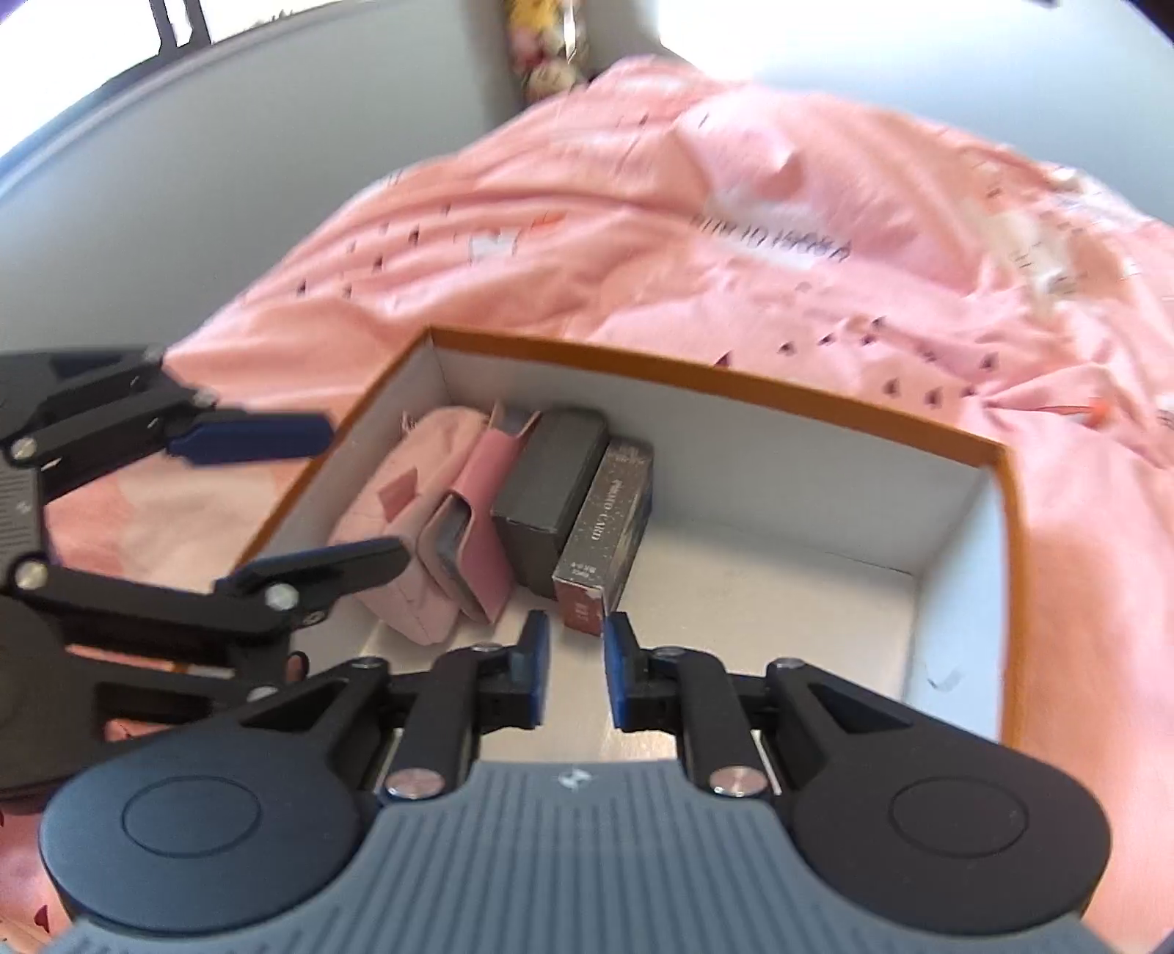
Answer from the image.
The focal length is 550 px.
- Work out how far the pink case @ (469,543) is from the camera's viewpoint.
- 24.5 cm
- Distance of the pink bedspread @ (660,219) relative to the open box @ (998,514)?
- 44.1 cm
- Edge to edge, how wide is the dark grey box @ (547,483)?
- 3.8 cm
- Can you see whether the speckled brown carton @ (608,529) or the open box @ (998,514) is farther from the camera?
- The speckled brown carton
